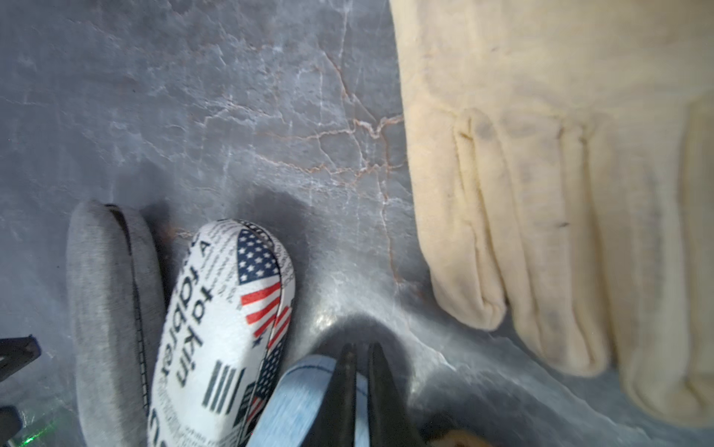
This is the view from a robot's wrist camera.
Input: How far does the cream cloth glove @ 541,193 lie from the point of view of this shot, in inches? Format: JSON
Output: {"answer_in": 3.3}
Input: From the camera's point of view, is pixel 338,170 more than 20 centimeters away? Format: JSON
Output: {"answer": false}
